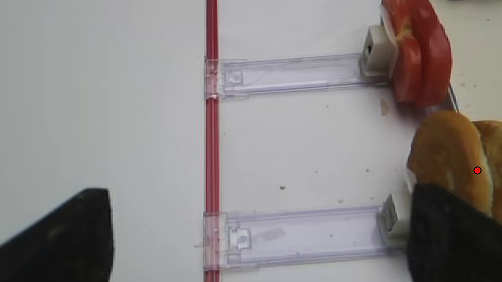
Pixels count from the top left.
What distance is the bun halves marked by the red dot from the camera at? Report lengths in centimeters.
25.3 centimeters
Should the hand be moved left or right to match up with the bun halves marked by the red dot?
Right
